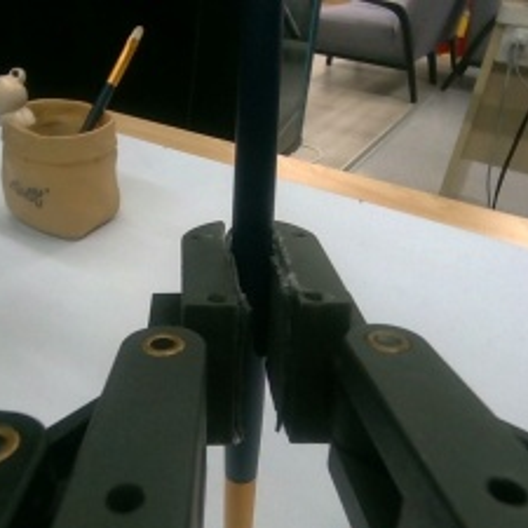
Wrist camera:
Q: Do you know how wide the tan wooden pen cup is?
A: 3.0 inches
